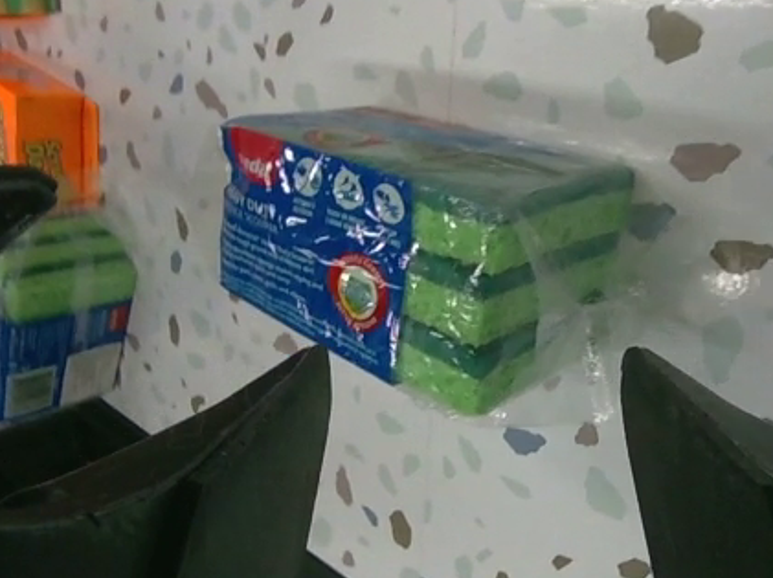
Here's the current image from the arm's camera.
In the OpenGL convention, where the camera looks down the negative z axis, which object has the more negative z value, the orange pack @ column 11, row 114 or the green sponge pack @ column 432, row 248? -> The orange pack
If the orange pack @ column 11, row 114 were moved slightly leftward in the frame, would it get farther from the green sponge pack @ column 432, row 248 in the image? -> Yes
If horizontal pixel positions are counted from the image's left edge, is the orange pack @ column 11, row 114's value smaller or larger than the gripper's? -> Smaller
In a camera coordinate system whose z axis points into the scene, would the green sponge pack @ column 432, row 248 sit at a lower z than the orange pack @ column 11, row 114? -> Yes
